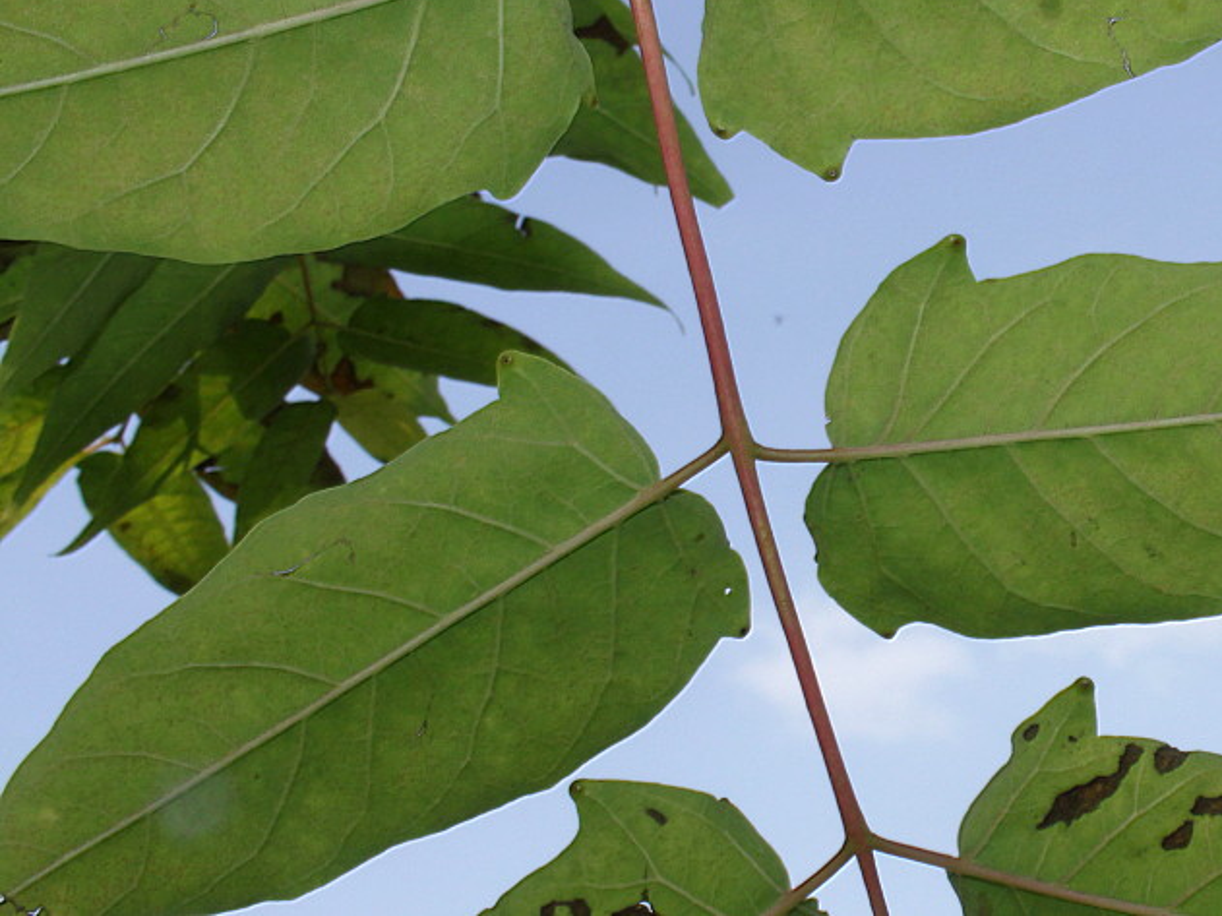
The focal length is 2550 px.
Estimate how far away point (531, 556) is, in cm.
33.6
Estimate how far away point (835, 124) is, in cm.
34.8
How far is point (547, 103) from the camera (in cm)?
35.0
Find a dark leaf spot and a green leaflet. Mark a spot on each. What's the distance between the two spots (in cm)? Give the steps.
Dark leaf spot: at (1091, 791), depth: about 33.5 cm
Green leaflet: at (653, 858), depth: about 33.5 cm
Difference across the image: about 5.8 cm
Depth difference = 33.5 - 33.5 = 0.0 cm
Total distance = sqrt(difference across the image^2 + depth difference^2) = sqrt(5.8^2 + 0.0^2) = 5.8 cm
